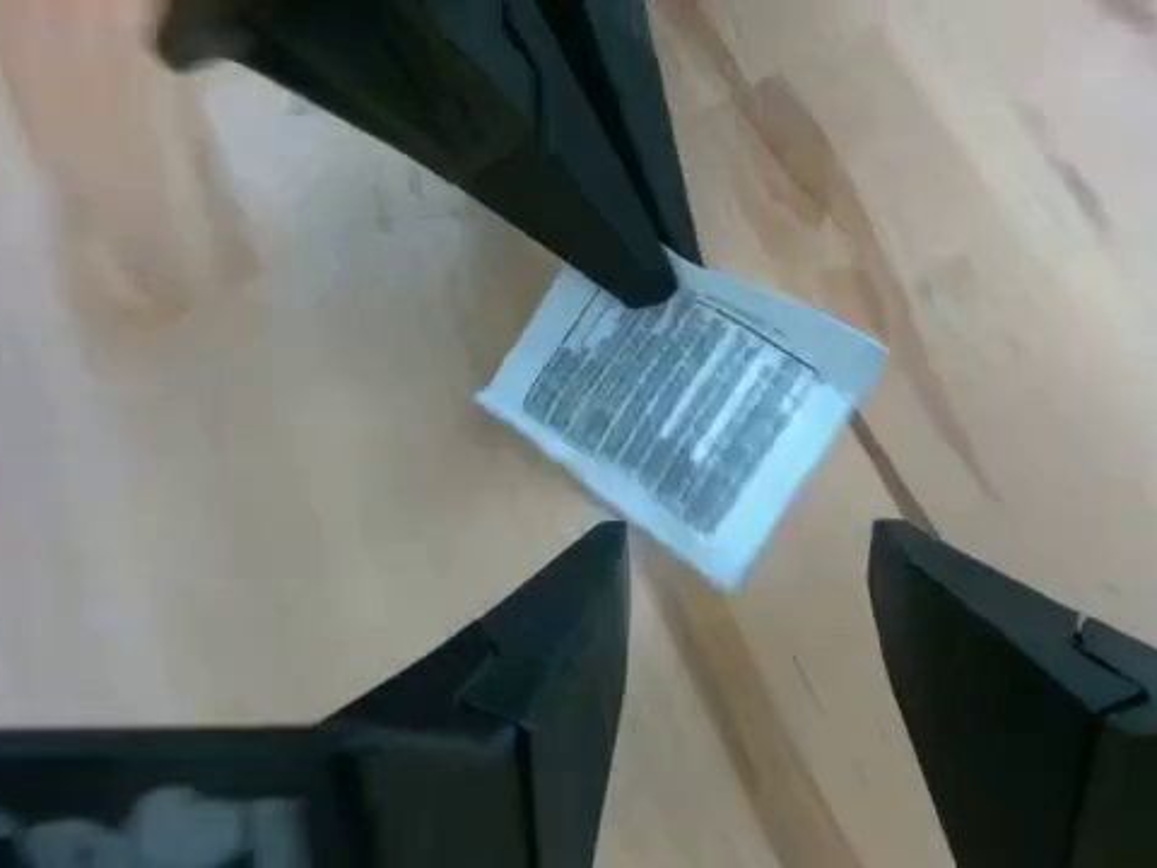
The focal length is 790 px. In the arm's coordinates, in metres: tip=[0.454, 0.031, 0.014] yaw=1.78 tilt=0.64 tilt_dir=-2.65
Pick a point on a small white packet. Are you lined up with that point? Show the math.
Small white packet: pixel (683, 399)
Where the gripper would land if it went straight down: (786, 577)
Gap right in the picture ~ -0.017 m
Gap up in the picture ~ 0.031 m
Picture right, in the arm's axes = (cos(yaw), sin(yaw)) = (cos(1.78), sin(1.78)) = (-0.208, 0.978)
Picture up, in the arm's axes = (-sin(yaw), cos(yaw)) = (-0.978, -0.208)
Move = gap right * picture right + gap up * picture up = -0.017 * (-0.208, 0.978) + 0.031 * (-0.978, -0.208) = (-0.027, -0.023) m
Target = tip + move = (0.454, 0.031) + (-0.027, -0.023) = (0.427, 0.008) m
Length of the move = sqrt((-0.027)**2 + (-0.023)**2) = 0.035 m
Lined up (within 0.02 m)? 0.035 >= 0.02, so no
